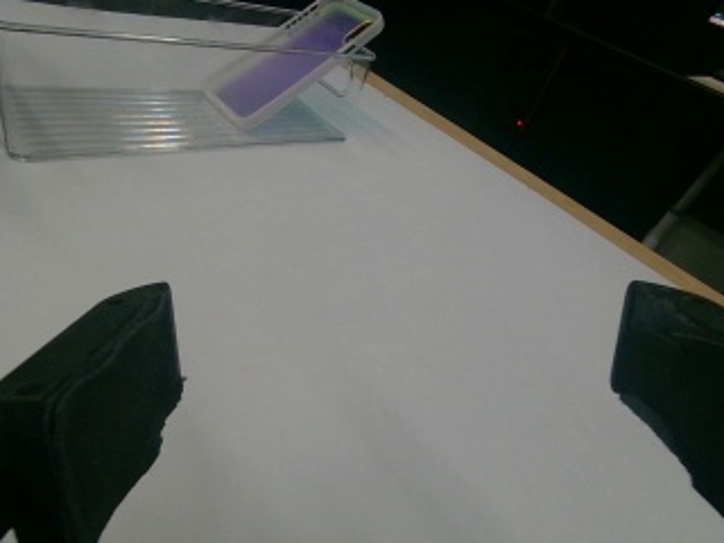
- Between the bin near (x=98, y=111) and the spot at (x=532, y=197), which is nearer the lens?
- the bin near (x=98, y=111)
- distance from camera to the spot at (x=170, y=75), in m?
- 0.385 m
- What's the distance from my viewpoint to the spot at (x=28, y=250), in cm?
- 22.0 cm
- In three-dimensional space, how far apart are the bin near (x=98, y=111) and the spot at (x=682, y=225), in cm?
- 162.0 cm
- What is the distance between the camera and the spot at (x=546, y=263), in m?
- 0.366 m
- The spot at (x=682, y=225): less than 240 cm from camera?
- yes
